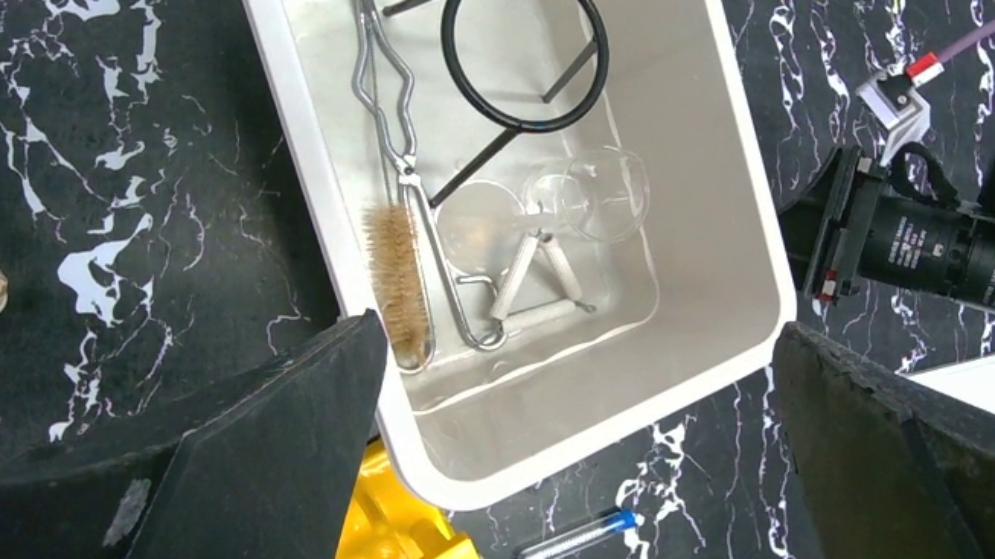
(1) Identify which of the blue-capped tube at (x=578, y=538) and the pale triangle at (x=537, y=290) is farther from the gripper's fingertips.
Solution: The blue-capped tube
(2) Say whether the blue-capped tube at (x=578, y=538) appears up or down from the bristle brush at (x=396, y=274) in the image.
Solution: Down
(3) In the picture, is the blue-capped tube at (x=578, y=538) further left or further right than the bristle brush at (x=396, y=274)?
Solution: Right
